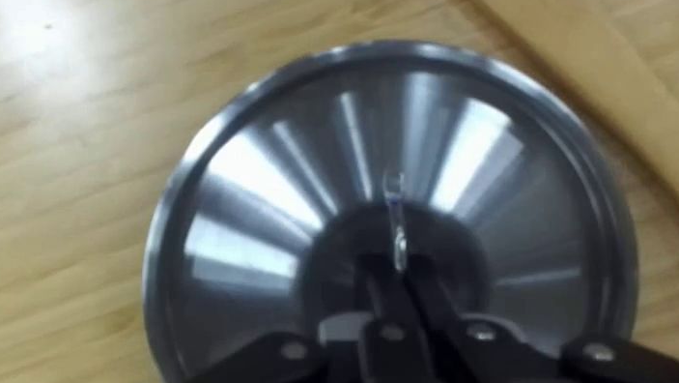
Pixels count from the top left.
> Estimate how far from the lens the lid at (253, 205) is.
7.0 inches.
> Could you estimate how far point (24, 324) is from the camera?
7.2 inches.
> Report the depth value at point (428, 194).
7.1 inches.
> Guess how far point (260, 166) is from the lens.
7.0 inches.
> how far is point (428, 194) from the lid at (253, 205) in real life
1.7 inches.
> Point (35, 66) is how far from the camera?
7.0 inches.
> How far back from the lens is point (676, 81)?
7.6 inches.
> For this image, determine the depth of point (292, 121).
7.0 inches.
